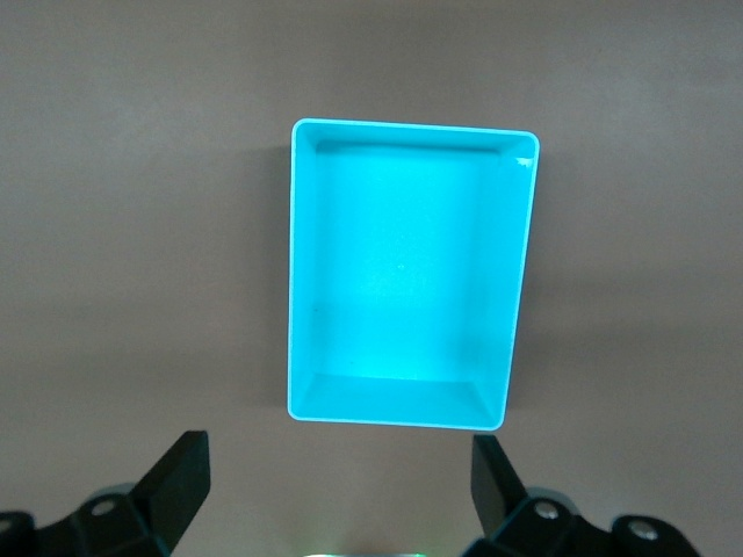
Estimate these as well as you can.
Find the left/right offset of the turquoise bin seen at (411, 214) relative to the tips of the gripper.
Right: 5.9 cm
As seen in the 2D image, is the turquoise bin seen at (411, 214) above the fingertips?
Yes
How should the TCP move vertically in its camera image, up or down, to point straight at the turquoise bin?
Up
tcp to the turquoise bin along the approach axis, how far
38.5 cm
